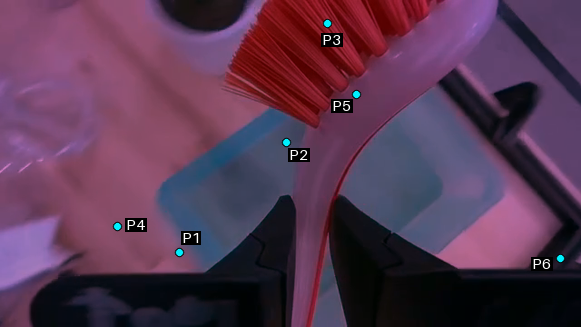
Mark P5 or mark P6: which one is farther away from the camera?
mark P6
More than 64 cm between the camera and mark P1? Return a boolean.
false
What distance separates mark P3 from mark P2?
approximately 22.5 cm
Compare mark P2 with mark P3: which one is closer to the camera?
mark P3
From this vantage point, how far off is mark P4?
approximately 28.0 cm
